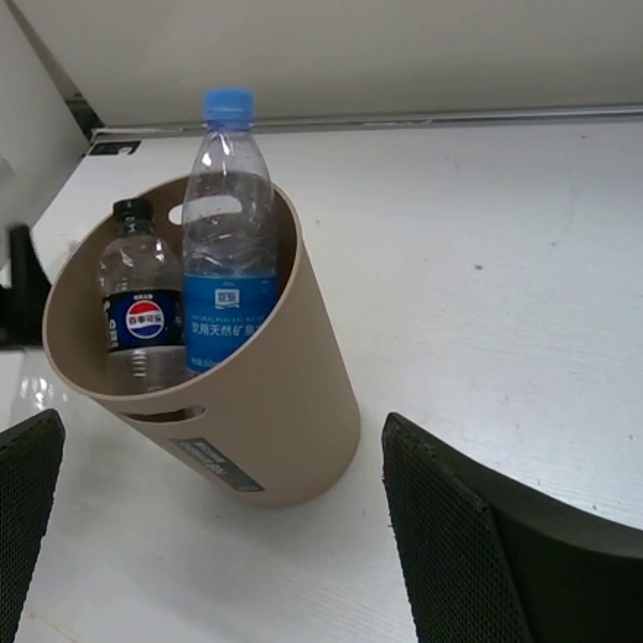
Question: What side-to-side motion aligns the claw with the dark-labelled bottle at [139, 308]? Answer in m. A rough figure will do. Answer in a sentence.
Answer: To line the gripper up with the dark-labelled bottle at [139, 308], it needs to move 0.07 metres to the left.

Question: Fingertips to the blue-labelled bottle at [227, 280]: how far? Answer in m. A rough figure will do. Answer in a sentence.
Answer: Right now, the blue-labelled bottle at [227, 280] is 0.23 metres from the gripper tips.

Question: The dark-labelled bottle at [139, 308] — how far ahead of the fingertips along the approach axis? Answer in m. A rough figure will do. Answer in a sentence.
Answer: The forward offset of the dark-labelled bottle at [139, 308] from the gripper's fingertips along the tool axis is 0.20 metres.

